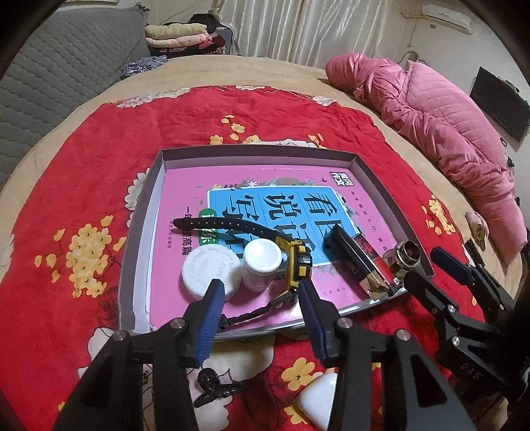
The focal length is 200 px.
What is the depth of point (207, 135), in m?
0.286
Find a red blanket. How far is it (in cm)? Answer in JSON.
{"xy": [100, 177], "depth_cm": 22.0}
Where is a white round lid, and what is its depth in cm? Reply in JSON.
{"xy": [262, 255], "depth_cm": 13.9}
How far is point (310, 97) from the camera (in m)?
0.526
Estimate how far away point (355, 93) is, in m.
0.665
